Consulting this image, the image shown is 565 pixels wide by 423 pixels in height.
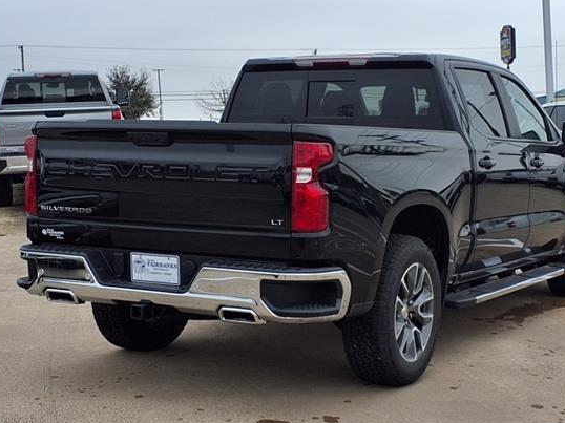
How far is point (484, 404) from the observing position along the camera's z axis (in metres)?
4.38

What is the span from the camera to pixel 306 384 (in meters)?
4.80

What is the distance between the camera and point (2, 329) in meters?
6.43

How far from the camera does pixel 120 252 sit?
4.42 m

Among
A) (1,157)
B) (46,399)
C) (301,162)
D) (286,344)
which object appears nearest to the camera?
(301,162)

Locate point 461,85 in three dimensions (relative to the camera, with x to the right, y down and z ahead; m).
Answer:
(1.21, -0.85, 5.53)

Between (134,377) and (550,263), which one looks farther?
(550,263)

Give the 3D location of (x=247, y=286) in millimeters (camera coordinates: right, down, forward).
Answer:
(-170, 360, 3986)

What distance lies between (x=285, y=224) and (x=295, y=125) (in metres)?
0.48

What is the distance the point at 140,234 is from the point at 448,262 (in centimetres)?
189

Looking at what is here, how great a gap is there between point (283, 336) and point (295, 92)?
1.74 metres

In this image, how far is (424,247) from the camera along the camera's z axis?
4713 mm

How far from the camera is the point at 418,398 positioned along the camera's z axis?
14.7 ft

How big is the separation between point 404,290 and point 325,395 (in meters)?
0.73

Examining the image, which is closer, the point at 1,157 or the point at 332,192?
the point at 332,192

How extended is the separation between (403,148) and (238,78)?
2052 mm

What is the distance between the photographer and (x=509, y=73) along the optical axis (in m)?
6.25

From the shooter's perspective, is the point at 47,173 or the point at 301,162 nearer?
the point at 301,162

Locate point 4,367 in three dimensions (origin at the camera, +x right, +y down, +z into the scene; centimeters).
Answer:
(-178, 100, 531)

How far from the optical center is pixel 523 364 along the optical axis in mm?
5107

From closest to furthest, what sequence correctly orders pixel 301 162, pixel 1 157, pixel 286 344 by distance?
pixel 301 162 → pixel 286 344 → pixel 1 157

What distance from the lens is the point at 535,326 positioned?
607 centimetres

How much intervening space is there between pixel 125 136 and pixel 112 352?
1.87 metres
